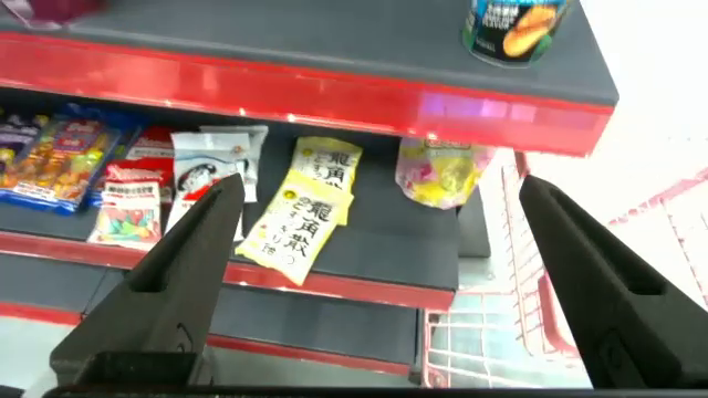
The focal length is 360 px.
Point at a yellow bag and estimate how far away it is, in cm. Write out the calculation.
Pixel: (310, 210)
Edges: (268, 267), (321, 182)
Size in the image = sqrt((321 - 268)^2 + (267 - 182)^2) = 100 px
Actual size ≈ 18.1 cm
Depth = focal length * actual size / size in the image = 360 * 18.1 / 100 = 65.2 cm
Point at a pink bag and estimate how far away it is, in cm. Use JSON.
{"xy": [444, 171], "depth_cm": 61.5}
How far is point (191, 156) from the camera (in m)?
0.656
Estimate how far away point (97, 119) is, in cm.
71.9
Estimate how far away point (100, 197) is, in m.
0.656
